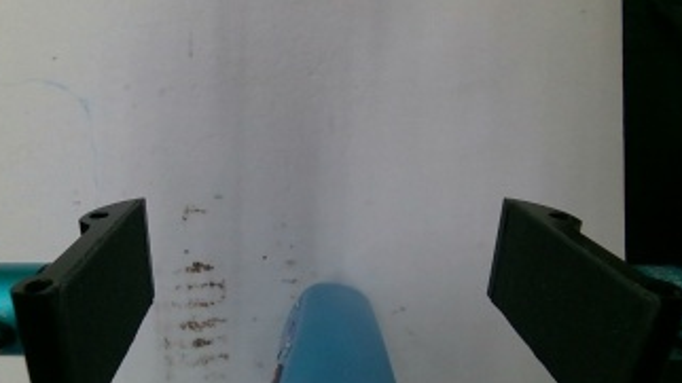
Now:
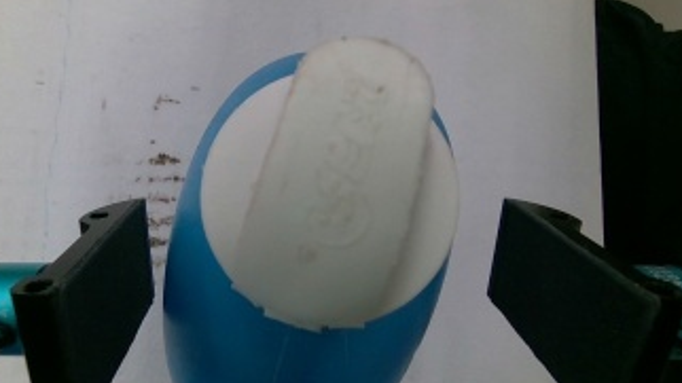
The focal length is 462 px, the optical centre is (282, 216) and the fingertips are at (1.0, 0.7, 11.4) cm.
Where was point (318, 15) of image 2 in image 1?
[331, 109]
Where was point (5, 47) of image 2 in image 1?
[40, 171]
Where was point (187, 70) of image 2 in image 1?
[209, 179]
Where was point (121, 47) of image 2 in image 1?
[145, 161]
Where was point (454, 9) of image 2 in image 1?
[468, 88]
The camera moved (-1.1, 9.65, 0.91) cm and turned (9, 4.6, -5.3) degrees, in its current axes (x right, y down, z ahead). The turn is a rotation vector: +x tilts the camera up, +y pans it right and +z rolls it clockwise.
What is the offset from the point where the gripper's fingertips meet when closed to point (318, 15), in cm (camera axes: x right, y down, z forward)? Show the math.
Same point in image 1: (331, 109)
Lens distortion: small
With the camera's turn undone = (331, 109) rotated by (-9, -4.6, 5.3) degrees = (299, 187)
Shift in y = 187 − 15 = 172 px
Pixels from centre = 187 − 216 = -29 px
Depth = (focal length × move down − pixels from centre × move ahead) / shift = (462 × 9.65 − (-29) × 0.91) / 172 = (4458.3 − (-26.39)) / 172 = 4484.69 / 172 = 26.1 cm
Right of the camera = (x − centre x) × depth / focal length = (318 − 282) × 26.1 / 462 = 2.0 cm
Down from the camera = (y − centre y) × depth / focal length = (15 − 216) × 26.1 / 462 = -11.4 cm
Offset = (right, down, depth) − fingertips = (2.0, -11.4, 26.1) − (1.0, 0.7, 11.4) = (1.0, -12.1, 14.7) cm
If I closed now, would that point be between the fingertips? no
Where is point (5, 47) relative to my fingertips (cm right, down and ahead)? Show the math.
Same point in image 1: (40, 171)
Lens distortion: small
With the camera's turn undone = (40, 171) rotated by (-9, -4.6, 5.3) degrees = (-5, 218)
Shift in y = 218 − 47 = 171 px
Pixels from centre = 218 − 216 = 2 px
Depth = (focal length × move down − pixels from centre × move ahead) / shift = (462 × 9.65 − 2 × 0.91) / 171 = (4458.3 − 1.82) / 171 = 4456.48 / 171 = 26.1 cm
Right of the camera ≈ -15.8 cm
Down from the camera ≈ -9.7 cm
Offset = (right, down, depth) − fingertips = (-15.8, -9.7, 26.1) − (1.0, 0.7, 11.4) = (-16.8, -10.4, 14.7) cm
If I closed now, would that point be between the fingertips? no
